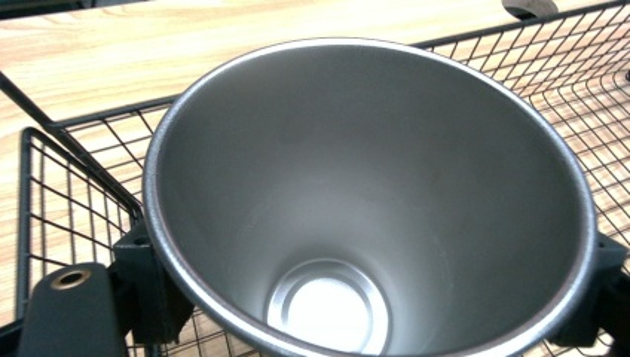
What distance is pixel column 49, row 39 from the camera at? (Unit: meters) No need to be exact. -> Pixel column 49, row 39 sits about 0.24 meters away.
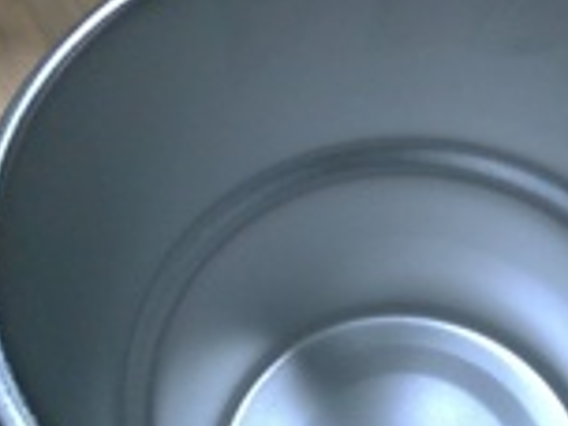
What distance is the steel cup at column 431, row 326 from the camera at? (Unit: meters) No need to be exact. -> The steel cup at column 431, row 326 sits about 0.12 meters away.
